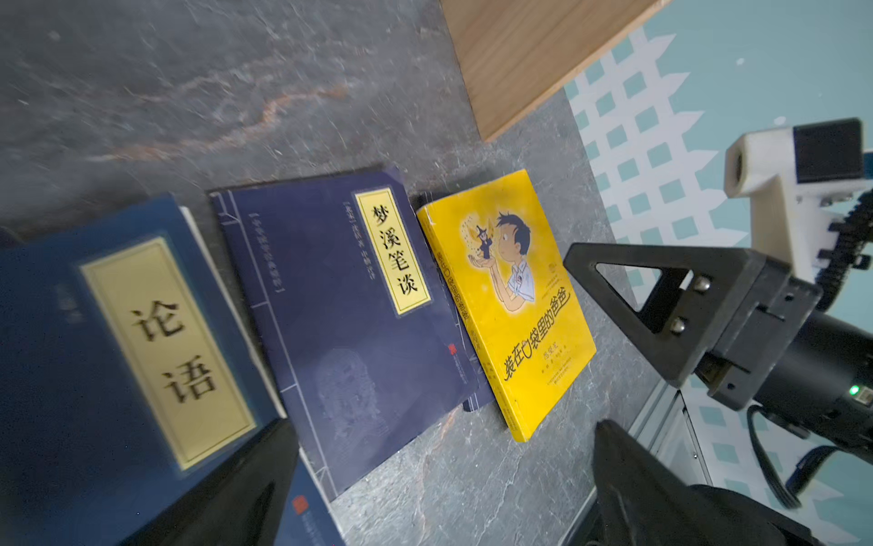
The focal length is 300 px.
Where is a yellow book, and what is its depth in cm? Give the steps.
Location: (510, 307)
Endpoints: (470, 189), (559, 400)
Span in the image = √((559 − 470)² + (400 − 189)²) = 229 px
Real span ≈ 20.8 cm
Distance from the camera = focal length × real span ÷ span in the image = 300 × 20.8 ÷ 229 = 27.2 cm
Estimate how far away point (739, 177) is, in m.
0.181
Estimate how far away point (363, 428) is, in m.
0.197
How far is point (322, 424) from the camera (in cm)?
18.4
